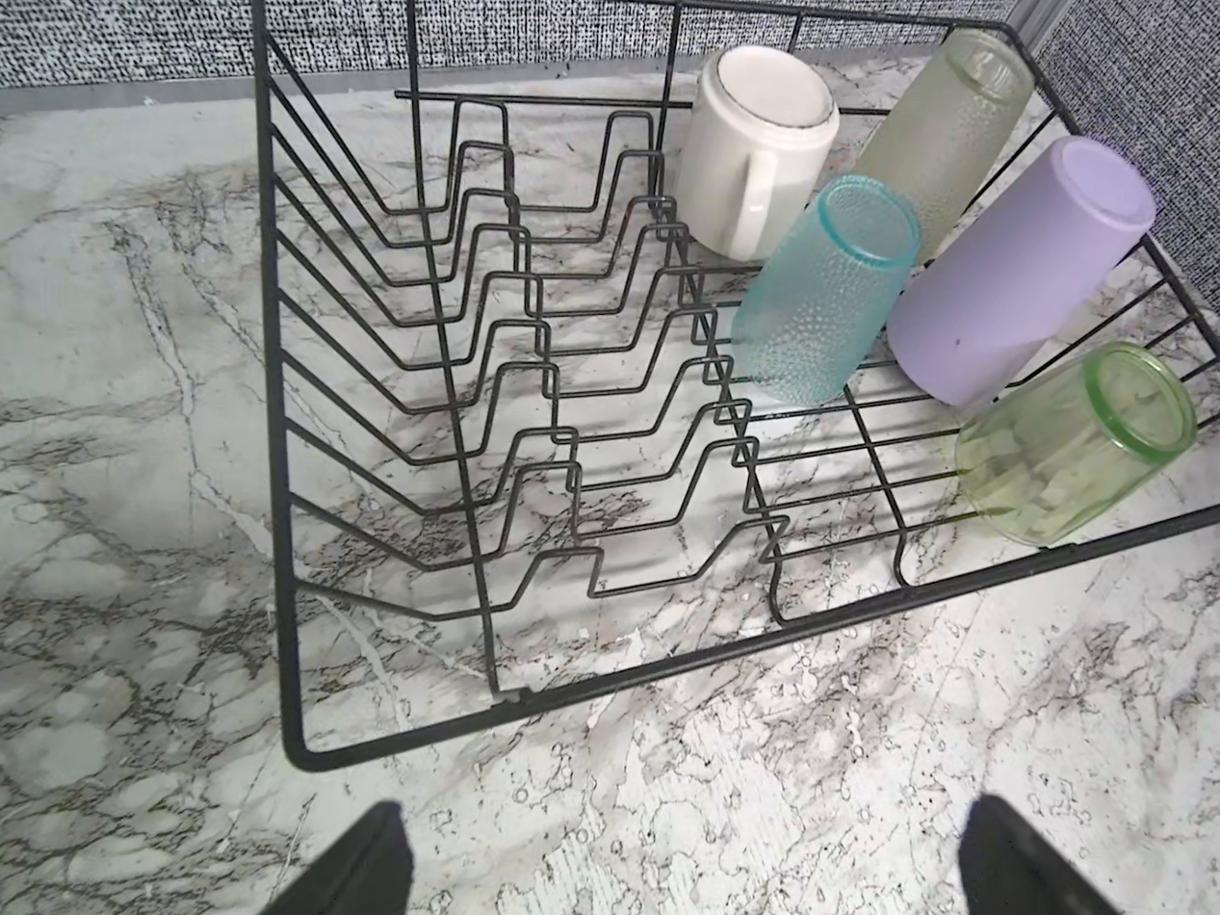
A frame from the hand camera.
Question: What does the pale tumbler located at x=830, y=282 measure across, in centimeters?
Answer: 6.5 cm

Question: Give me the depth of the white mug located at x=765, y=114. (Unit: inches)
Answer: 13.7 in

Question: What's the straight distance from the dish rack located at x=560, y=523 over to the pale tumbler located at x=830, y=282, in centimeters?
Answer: 17.6 cm

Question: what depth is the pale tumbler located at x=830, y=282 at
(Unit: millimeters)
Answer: 309 mm

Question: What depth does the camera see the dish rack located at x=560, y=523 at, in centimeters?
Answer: 33.8 cm

